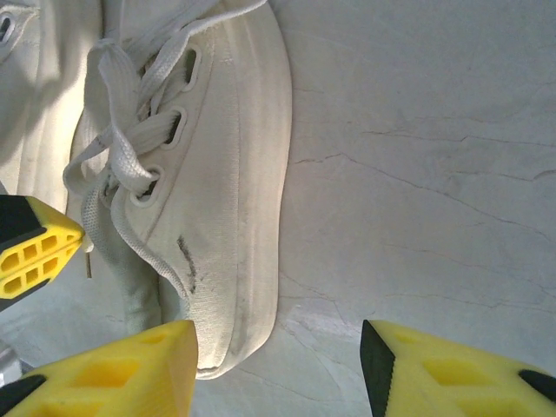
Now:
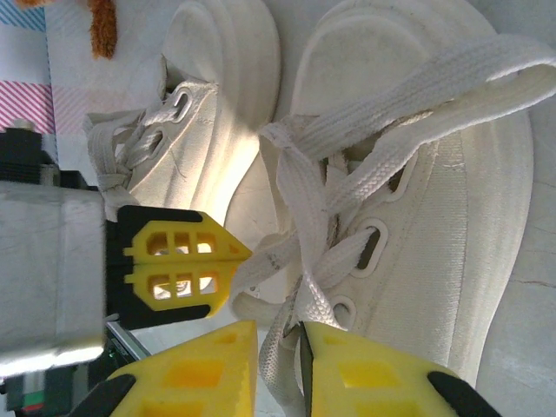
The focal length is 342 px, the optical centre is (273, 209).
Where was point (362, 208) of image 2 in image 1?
[165, 93]
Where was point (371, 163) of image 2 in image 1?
[163, 53]
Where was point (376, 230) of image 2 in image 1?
[178, 114]
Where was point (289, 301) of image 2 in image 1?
[108, 163]
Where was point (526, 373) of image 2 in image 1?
[306, 231]
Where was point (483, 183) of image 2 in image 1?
[246, 72]
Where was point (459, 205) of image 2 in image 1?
[231, 88]
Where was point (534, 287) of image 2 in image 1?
[303, 164]
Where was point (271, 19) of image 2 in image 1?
out of view
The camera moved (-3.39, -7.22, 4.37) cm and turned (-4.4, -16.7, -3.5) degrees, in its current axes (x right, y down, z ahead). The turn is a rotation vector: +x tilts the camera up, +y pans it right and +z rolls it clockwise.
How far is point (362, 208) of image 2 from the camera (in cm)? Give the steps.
In image 1: (165, 93)
Lens distortion: small
Corrected for the turn = (165, 93) rotated by (4.4, 16.7, 3.5) degrees = (274, 65)
Disparity in y = 65 - 208 = -143 px
Pixels from centre = 65 - 209 = -144 px
Depth = (focal length * move down - pixels from centre * move ahead) / disparity = (342 * (-7.22) - (-144) * 4.37) / (-143) = (-2469.24 - (-629.28)) / (-143) = -1839.96 / (-143) = 12.9 cm
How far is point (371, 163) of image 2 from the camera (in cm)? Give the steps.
In image 1: (163, 53)
Lens distortion: small
Corrected for the turn = (163, 53) rotated by (4.4, 16.7, 3.5) degrees = (274, 25)
Disparity in y = 25 - 163 = -138 px
Pixels from centre = 25 - 209 = -184 px
Depth = (focal length * move down - pixels from centre * move ahead) / disparity = (342 * (-7.22) - (-184) * 4.37) / (-138) = (-2469.24 - (-804.08)) / (-138) = -1665.16 / (-138) = 12.1 cm
